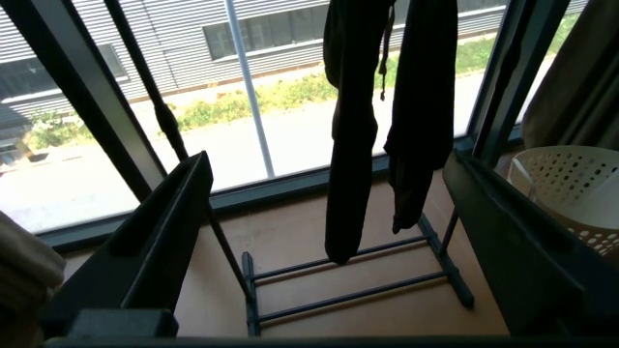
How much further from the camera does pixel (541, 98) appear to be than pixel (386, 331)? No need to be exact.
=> around 24 centimeters
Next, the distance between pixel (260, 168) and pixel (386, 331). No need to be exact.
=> around 86 centimeters
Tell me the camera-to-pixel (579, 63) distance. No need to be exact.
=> around 107 centimeters
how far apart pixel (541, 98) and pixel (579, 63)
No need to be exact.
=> around 22 centimeters
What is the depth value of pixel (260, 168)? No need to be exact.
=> around 149 centimeters
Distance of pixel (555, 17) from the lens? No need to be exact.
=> around 99 centimeters
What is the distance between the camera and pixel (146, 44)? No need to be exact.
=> around 102 centimeters
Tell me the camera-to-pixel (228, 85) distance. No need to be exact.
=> around 118 centimeters
